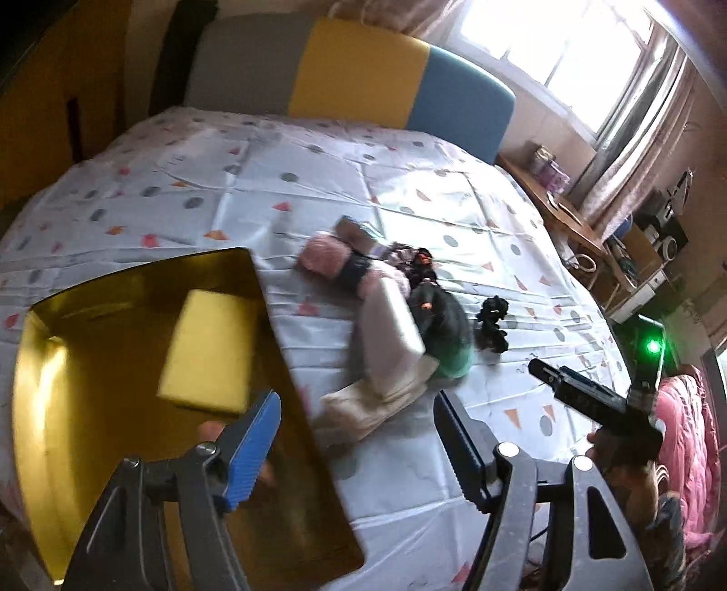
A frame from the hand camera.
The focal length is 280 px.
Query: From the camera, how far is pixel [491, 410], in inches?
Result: About 11.5 in.
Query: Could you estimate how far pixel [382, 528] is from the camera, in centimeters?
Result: About 18.7 cm.
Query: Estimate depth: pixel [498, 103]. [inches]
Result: About 26.9 in.
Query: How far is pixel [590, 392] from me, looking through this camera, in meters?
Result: About 0.168 m.
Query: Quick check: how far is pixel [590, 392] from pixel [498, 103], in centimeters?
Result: About 102.0 cm.
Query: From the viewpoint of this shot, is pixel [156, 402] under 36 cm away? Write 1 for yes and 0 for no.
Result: 1
